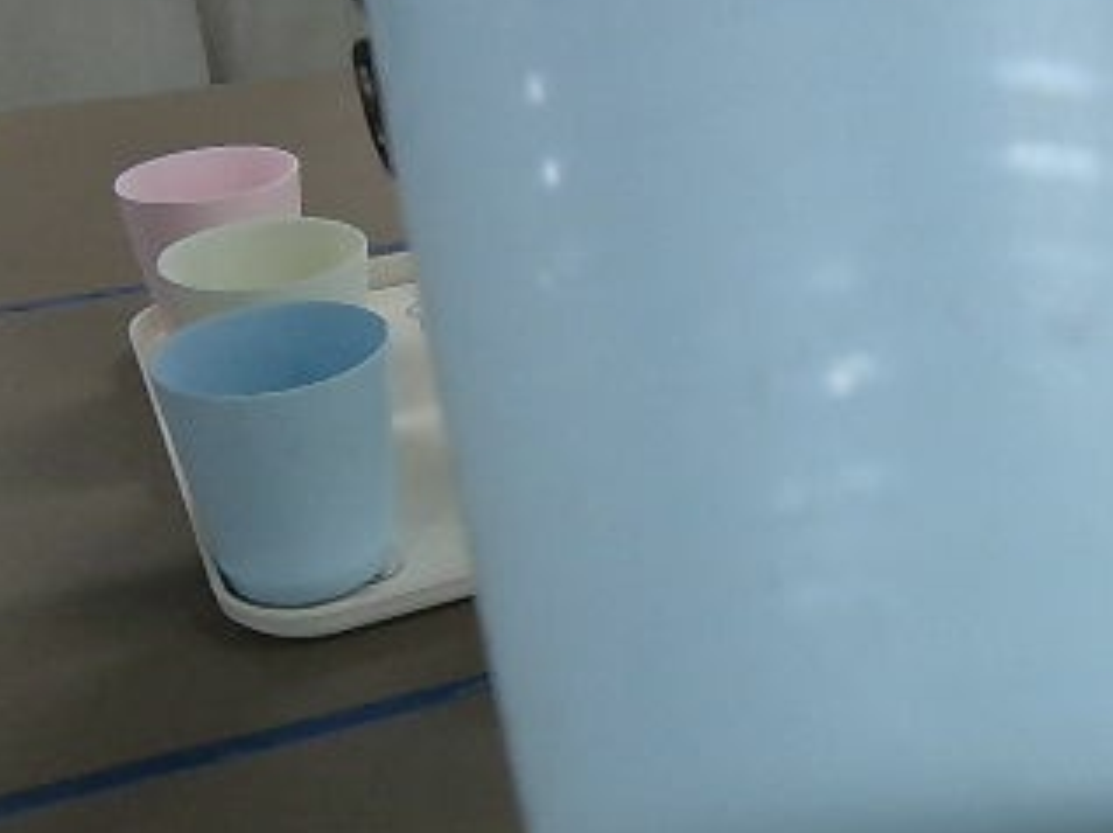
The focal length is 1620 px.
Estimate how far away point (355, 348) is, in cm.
54.3
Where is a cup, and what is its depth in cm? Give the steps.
Pixel: (323, 453)
Opposite edges: (266, 307), (283, 608)
Apparent size = sqrt((283 - 266)^2 + (608 - 307)^2) = 301 px
True size: about 10.1 cm
Distance = focal length * true size / apparent size = 1620 * 10.1 / 301 = 54.4 cm
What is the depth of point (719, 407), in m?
0.13
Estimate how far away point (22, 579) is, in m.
0.56
